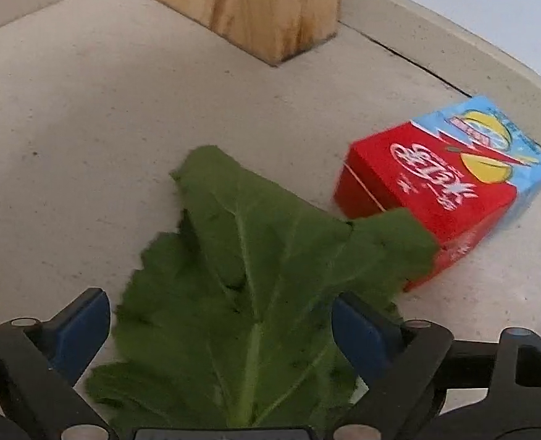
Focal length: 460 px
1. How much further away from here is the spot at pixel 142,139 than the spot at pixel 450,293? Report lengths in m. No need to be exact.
0.04
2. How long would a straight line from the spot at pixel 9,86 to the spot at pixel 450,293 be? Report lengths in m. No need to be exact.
0.30
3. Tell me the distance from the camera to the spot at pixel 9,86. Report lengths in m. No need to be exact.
0.27
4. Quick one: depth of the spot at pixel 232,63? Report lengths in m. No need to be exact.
0.30
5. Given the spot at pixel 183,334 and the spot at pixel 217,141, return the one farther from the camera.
spot at pixel 217,141
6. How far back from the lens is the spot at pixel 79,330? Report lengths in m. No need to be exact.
0.10
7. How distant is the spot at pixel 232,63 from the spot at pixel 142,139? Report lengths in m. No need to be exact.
0.09
